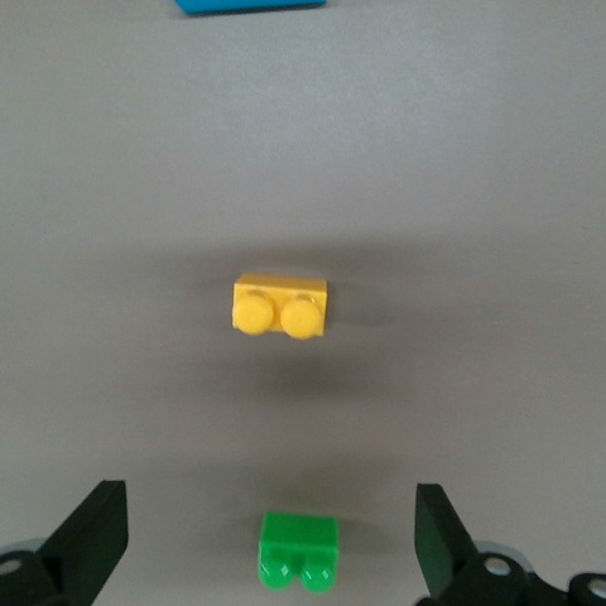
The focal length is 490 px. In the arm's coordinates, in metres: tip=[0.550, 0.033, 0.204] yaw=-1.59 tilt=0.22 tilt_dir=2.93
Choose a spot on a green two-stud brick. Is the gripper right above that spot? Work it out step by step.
Green two-stud brick: at (298, 546)
Going straight down, the gripper lands at: (298, 328)
Error right in the picture ≈ -0.004 m
Error up in the picture ≈ -0.187 m
Picture right, in the arm's axes = (cos(yaw), sin(yaw)) = (cos(-1.59), sin(-1.59)) = (-0.019, -1.000)
Picture up, in the arm's axes = (-sin(yaw), cos(yaw)) = (1.000, -0.019)
Move = error right × picture right + error up × picture up = -0.004 × (-0.019, -1.000) + (-0.187) × (1.000, -0.019) = (-0.187, 0.008) m
Target = tip + move = (0.550, 0.033) + (-0.187, 0.008) = (0.363, 0.041) m
Distance to move = √((-0.187)² + 0.008²) = 0.187 m
Lined up (within 0.02 m)? 0.187 ≥ 0.02, so no
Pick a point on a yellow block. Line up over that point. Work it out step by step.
Yellow block: at (277, 303)
Going straight down, the gripper lands at: (298, 328)
Error right in the picture ≈ -0.014 m
Error up in the picture ≈ 0.014 m
Picture right, in the arm's axes = (cos(yaw), sin(yaw)) = (cos(-1.59), sin(-1.59)) = (-0.019, -1.000)
Picture up, in the arm's axes = (-sin(yaw), cos(yaw)) = (1.000, -0.019)
Move = error right × picture right + error up × picture up = -0.014 × (-0.019, -1.000) + 0.014 × (1.000, -0.019) = (0.014, 0.014) m
Target = tip + move = (0.550, 0.033) + (0.014, 0.014) = (0.564, 0.047) m
Distance to move = √(0.014² + 0.014²) = 0.01980 m
Lined up before the move (within 0.02 m)? 0.01980 < 0.02, so yes
